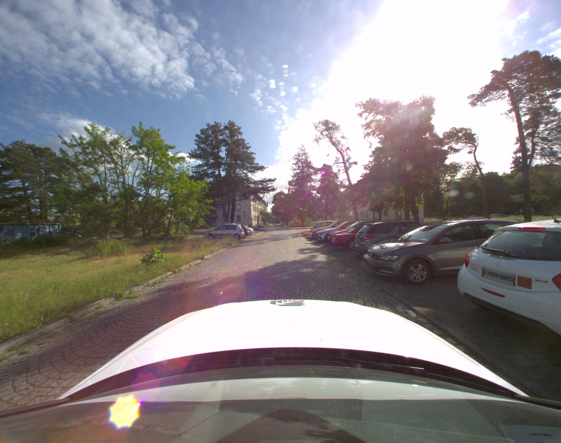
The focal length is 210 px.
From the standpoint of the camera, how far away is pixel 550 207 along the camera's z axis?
245 ft

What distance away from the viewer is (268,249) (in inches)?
455

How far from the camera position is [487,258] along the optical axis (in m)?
3.01

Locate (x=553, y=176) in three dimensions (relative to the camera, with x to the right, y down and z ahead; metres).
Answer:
(52.31, -8.31, 40.74)

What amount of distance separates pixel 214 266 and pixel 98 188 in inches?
566

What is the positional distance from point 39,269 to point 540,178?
68325mm

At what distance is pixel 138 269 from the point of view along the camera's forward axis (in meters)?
6.53

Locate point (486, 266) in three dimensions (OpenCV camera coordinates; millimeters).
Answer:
(2934, 667, 3047)

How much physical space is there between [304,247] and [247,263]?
4839 mm

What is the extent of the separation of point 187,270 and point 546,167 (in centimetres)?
6481

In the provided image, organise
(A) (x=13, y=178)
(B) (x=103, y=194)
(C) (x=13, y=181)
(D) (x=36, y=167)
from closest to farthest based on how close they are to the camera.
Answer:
(B) (x=103, y=194) → (A) (x=13, y=178) → (C) (x=13, y=181) → (D) (x=36, y=167)

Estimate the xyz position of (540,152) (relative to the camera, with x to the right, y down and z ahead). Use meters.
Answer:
(47.92, -12.56, 39.27)

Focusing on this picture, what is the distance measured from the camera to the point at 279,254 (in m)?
9.75

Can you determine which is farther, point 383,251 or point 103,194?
point 103,194

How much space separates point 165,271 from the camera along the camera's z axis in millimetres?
6887

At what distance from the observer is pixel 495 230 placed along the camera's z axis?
3.35 metres

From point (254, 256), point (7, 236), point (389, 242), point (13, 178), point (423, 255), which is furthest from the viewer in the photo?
point (13, 178)

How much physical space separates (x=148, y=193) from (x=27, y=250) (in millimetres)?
7438

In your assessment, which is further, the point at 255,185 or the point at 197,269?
the point at 255,185

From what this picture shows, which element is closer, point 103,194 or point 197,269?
point 197,269

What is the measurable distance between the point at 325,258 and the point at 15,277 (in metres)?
9.64

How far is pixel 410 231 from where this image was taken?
21.0ft

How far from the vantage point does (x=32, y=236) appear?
15.6m
